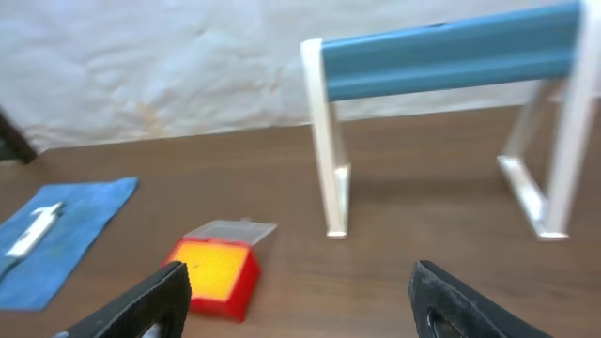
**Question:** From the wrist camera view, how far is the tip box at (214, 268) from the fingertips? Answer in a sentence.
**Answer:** That's about 13.9 inches.

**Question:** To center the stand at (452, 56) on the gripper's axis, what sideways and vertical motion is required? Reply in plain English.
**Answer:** 6.4 inches to the right and 1.0 inches up to line up with the stand.

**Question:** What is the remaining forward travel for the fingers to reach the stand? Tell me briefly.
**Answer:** 11.2 inches in the pointing direction.

